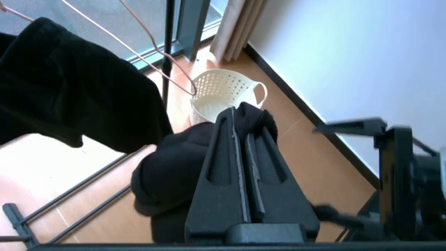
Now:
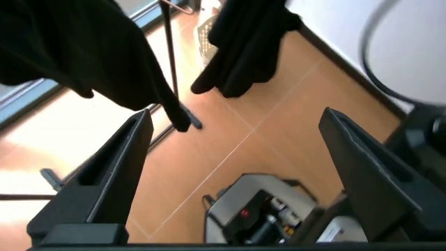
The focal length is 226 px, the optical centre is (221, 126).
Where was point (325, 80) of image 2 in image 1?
[304, 137]
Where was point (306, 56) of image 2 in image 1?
[288, 113]
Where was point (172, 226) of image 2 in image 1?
out of view
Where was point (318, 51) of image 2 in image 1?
[299, 110]
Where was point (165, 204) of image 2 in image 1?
out of view
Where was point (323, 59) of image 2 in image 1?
[303, 117]
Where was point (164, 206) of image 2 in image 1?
out of view
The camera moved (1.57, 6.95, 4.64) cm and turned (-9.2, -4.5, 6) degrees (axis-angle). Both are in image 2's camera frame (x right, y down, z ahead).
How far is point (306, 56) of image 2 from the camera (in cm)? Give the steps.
Same point in image 1: (288, 113)
Lens distortion: small
With the camera's turn undone = (288, 113) rotated by (9.2, 4.5, -6) degrees = (306, 67)
Disparity in y = 67 - 56 = 11 px
Pixels from centre = 67 - 126 = -59 px
Depth = (focal length * move down - pixels from centre * move ahead) / disparity = (226 * 6.95 - (-59) * 4.64) / 11 = (1570.7 - (-273.76)) / 11 = 1844.46 / 11 = 167.7 cm
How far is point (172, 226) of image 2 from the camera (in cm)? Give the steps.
Same point in image 1: out of view, so can't triangulate
Estimated depth: about 119.9 cm
